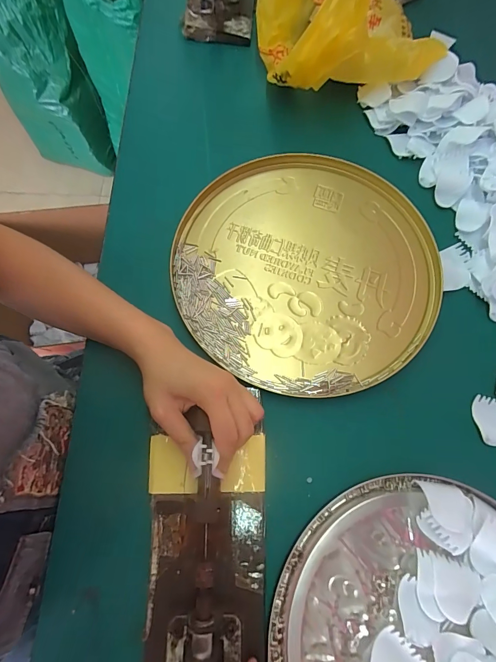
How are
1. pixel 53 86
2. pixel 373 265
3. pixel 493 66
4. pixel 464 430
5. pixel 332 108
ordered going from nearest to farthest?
1. pixel 464 430
2. pixel 373 265
3. pixel 332 108
4. pixel 493 66
5. pixel 53 86

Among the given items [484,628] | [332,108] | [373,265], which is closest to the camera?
[484,628]

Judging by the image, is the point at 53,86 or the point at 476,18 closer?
the point at 476,18

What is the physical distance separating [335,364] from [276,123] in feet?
1.250

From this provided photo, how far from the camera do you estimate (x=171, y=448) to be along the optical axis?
13.01 inches

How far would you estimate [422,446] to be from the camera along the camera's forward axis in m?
0.345

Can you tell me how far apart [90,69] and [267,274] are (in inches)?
38.10

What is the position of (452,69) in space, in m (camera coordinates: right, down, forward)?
(0.267, -0.341, 0.456)

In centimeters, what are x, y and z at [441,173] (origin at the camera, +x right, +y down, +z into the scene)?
(24.7, -20.0, 44.6)

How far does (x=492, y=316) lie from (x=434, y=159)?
215mm

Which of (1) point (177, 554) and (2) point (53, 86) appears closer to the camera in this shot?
(1) point (177, 554)

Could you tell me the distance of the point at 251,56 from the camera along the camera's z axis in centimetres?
51.3

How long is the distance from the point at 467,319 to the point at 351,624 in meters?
0.322

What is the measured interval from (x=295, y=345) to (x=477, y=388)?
0.194 m

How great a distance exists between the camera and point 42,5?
37.00 inches

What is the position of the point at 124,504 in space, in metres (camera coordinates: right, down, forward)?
(-0.114, 0.160, 0.321)

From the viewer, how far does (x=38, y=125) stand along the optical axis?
1.176 meters

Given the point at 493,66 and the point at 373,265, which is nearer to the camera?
the point at 373,265

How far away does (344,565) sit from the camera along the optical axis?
1.003ft

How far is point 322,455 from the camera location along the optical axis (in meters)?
0.340

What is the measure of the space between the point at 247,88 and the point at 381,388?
477 millimetres

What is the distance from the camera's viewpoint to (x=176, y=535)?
0.308m

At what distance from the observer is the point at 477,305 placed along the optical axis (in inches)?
15.88
